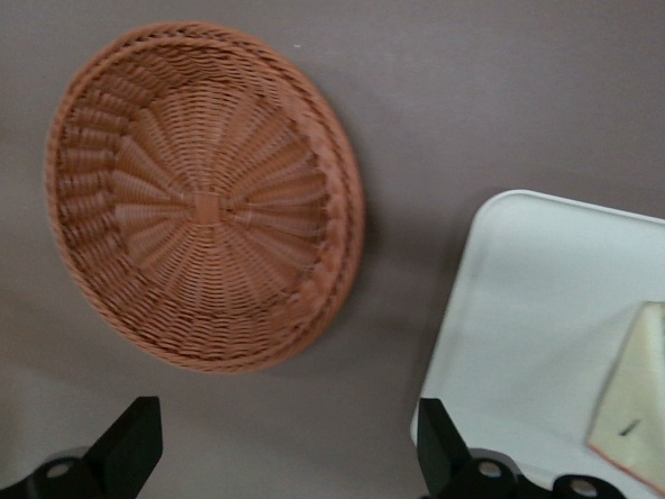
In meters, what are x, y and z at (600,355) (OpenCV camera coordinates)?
(0.228, 0.090, 0.369)

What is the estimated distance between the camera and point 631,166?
0.33 meters

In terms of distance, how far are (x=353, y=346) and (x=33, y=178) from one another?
0.38 m

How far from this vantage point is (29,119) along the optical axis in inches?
17.32

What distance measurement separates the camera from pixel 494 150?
0.35 meters

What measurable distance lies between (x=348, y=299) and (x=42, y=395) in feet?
1.37

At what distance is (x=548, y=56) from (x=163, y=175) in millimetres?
337

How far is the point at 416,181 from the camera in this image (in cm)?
37.1

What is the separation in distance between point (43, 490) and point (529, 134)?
362 mm

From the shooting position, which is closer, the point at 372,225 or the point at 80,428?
the point at 372,225

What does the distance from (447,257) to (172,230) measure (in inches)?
10.18

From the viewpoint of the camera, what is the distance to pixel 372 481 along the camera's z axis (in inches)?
17.72

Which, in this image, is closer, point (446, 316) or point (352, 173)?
point (352, 173)

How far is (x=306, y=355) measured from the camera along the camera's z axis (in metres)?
0.43

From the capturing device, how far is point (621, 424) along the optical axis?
14.89 inches

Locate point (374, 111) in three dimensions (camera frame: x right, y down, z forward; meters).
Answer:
(0.035, -0.114, 0.365)

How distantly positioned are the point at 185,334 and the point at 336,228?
18.8 cm

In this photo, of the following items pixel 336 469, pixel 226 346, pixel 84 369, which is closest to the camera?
pixel 226 346

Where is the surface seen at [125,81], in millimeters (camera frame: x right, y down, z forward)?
(-174, -141, 366)

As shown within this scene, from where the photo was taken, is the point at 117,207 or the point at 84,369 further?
the point at 84,369

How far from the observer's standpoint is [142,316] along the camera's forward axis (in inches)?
16.53

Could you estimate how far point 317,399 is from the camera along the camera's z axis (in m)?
0.44

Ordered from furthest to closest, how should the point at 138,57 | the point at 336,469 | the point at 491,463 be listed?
1. the point at 336,469
2. the point at 138,57
3. the point at 491,463
